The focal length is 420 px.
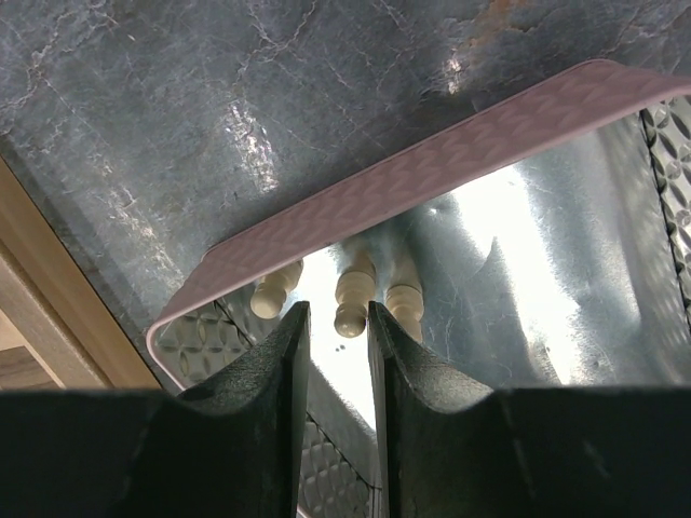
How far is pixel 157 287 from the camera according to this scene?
0.190 m

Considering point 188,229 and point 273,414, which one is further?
point 188,229

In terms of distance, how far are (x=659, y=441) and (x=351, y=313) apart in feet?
0.383

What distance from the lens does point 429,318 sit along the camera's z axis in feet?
0.584

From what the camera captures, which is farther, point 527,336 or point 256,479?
point 527,336

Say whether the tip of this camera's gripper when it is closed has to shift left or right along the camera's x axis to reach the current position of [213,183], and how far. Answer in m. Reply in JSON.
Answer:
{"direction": "left", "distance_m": 0.048}

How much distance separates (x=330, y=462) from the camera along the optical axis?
0.708ft

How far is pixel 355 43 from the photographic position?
0.132 meters

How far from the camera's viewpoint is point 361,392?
0.205m

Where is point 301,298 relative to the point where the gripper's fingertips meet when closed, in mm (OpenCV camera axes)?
(-16, -2, 31)

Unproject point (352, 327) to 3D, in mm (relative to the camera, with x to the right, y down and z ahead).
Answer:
(3, 23, 144)

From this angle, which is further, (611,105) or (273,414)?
(611,105)

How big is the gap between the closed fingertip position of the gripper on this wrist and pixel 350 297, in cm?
0.8

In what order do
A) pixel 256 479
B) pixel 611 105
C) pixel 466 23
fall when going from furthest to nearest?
1. pixel 466 23
2. pixel 611 105
3. pixel 256 479

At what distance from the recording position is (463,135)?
126 millimetres

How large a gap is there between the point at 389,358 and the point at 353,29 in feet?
0.330

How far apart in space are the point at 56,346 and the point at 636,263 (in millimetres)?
235

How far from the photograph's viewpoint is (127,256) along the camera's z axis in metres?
0.183

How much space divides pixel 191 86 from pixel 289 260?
0.250 ft

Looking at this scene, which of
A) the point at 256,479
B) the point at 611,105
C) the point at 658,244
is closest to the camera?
the point at 256,479

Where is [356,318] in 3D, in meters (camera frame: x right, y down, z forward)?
(0.005, 0.020, 0.145)

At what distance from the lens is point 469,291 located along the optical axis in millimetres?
169

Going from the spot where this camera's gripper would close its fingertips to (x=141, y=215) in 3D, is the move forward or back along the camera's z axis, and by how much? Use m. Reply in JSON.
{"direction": "forward", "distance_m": 0.022}

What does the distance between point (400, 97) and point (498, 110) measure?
0.031m

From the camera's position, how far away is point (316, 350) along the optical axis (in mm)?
195

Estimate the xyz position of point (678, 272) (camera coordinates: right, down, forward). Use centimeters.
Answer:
(12.3, 0.5, 15.4)

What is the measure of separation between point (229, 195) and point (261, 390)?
0.104 meters
